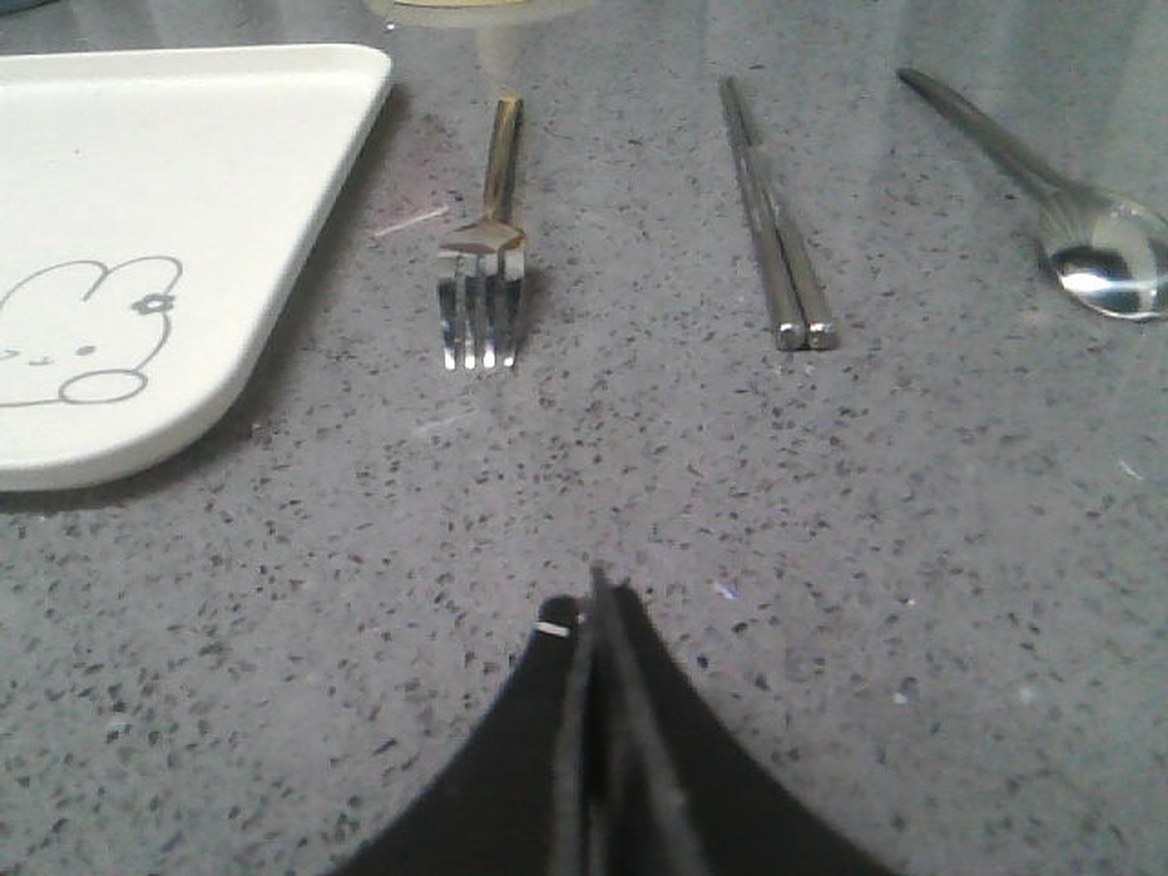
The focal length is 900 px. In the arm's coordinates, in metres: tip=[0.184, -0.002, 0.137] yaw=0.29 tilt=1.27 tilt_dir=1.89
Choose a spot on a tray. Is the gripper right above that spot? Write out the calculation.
Tray: pixel (148, 238)
Spot straight below the gripper: (618, 793)
Gap right in the image: about -0.139 m
Gap up in the image: about 0.181 m
Image right, in the arm's axes = (cos(yaw), sin(yaw)) = (cos(0.29), sin(0.29)) = (0.958, 0.286)
Image up, in the arm's axes = (-sin(yaw), cos(yaw)) = (-0.286, 0.958)
Move = gap right * image right + gap up * image up = -0.139 * (0.958, 0.286) + 0.181 * (-0.286, 0.958) = (-0.185, 0.134) m
Goal = tip + move = (0.184, -0.002) + (-0.185, 0.134) = (-0.001, 0.132) m
Length of the move = sqrt((-0.185)^2 + 0.134^2) = 0.228 m
Lined up (within 0.02 m)? 0.228 >= 0.02, so no
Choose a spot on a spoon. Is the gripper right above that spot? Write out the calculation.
Spoon: pixel (1075, 219)
Spot straight below the gripper: (618, 793)
Gap right in the image: about 0.131 m
Gap up in the image: about 0.158 m
Image right, in the arm's axes = (cos(yaw), sin(yaw)) = (cos(0.29), sin(0.29)) = (0.958, 0.286)
Image up, in the arm's axes = (-sin(yaw), cos(yaw)) = (-0.286, 0.958)
Move = gap right * image right + gap up * image up = 0.131 * (0.958, 0.286) + 0.158 * (-0.286, 0.958) = (0.080, 0.189) m
Goal = tip + move = (0.184, -0.002) + (0.080, 0.189) = (0.264, 0.187) m
Length of the move = sqrt(0.080^2 + 0.189^2) = 0.205 m
Lined up (within 0.02 m)? 0.205 >= 0.02, so no
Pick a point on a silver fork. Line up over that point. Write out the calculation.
Silver fork: pixel (486, 258)
Spot straight below the gripper: (618, 793)
Gap right in the image: about -0.028 m
Gap up in the image: about 0.130 m
Image right, in the arm's axes = (cos(yaw), sin(yaw)) = (cos(0.29), sin(0.29)) = (0.958, 0.286)
Image up, in the arm's axes = (-sin(yaw), cos(yaw)) = (-0.286, 0.958)
Move = gap right * image right + gap up * image up = -0.028 * (0.958, 0.286) + 0.130 * (-0.286, 0.958) = (-0.064, 0.117) m
Goal = tip + move = (0.184, -0.002) + (-0.064, 0.117) = (0.120, 0.115) m
Length of the move = sqrt((-0.064)^2 + 0.117^2) = 0.133 m
Lined up already (within 0.02 m)? 0.133 >= 0.02, so no
